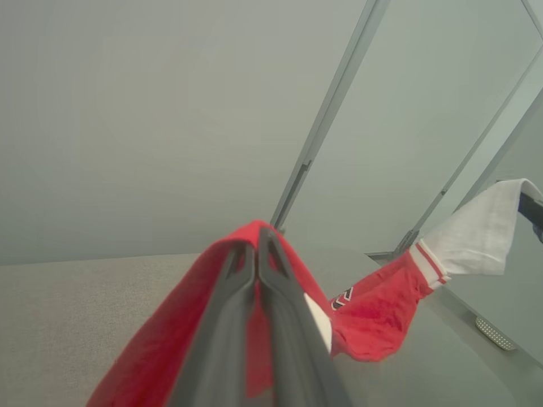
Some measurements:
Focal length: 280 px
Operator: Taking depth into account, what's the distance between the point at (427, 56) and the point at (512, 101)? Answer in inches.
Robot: The distance is about 29.5 inches.
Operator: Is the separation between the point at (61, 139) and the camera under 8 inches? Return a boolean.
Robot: False
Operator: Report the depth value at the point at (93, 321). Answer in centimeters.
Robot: That's 32.3 centimeters.
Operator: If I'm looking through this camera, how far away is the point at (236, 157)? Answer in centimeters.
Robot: About 74.8 centimeters.
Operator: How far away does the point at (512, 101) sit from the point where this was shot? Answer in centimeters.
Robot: Close to 130.7 centimeters.
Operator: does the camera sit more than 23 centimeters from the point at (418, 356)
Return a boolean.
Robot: True
